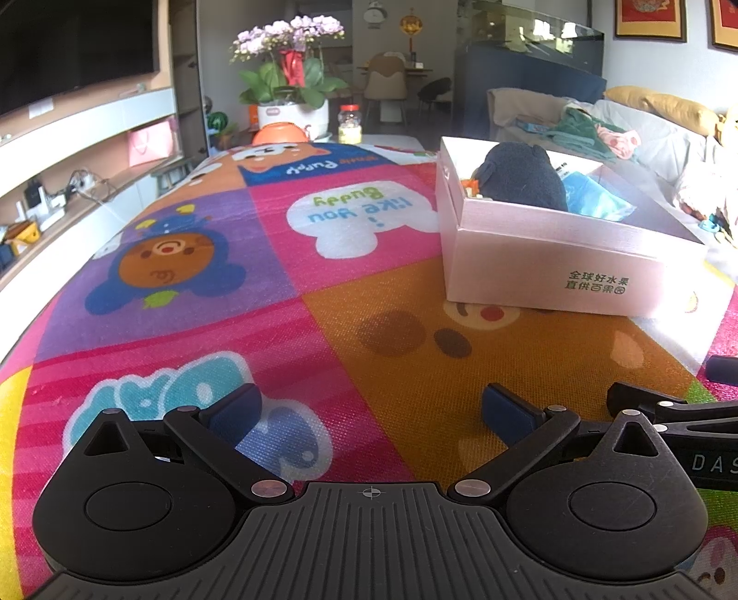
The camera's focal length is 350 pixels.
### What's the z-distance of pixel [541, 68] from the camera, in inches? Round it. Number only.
59

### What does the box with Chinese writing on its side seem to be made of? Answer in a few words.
Cardboard, by the look of it

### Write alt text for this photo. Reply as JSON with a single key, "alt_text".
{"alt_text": "A robot gripper over a colourful cartoon-patterned surface in a living room, with an open box of items on the right and potted flowers in the background."}

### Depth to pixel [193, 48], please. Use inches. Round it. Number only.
72

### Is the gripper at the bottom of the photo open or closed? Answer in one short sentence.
The gripper is open, with its two jaws spread apart.

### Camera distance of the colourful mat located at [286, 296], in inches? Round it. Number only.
9

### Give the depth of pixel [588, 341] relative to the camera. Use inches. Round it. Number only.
7

